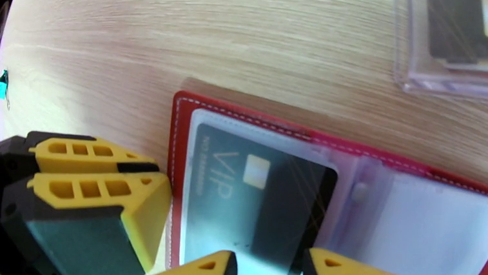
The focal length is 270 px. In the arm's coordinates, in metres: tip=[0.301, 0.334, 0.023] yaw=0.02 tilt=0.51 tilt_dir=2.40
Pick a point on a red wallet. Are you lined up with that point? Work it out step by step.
Red wallet: pixel (267, 188)
Spot straight below the gripper: (280, 250)
Error right in the image ≈ -0.005 m
Error up in the image ≈ 0.026 m
Image right, in the arm's axes = (cos(yaw), sin(yaw)) = (cos(0.02), sin(0.02)) = (1.000, 0.020)
Image up, in the arm's axes = (-sin(yaw), cos(yaw)) = (-0.020, 1.000)
Move = error right · image right + error up · image up = -0.005 · (1.000, 0.020) + 0.026 · (-0.020, 1.000) = (-0.006, 0.026) m
Target = tip + move = (0.301, 0.334) + (-0.006, 0.026) = (0.295, 0.360) m
Distance to move = √((-0.006)² + 0.026²) = 0.027 m
Lined up (within 0.02 m)? 0.027 ≥ 0.02, so no
